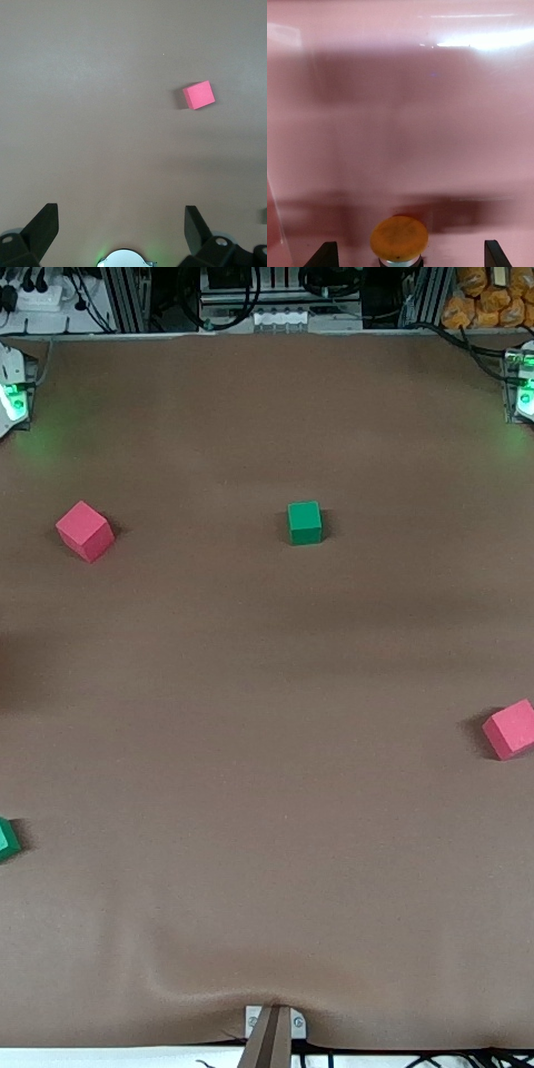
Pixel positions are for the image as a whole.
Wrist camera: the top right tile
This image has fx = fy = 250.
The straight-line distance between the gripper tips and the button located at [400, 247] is 0.008 m.
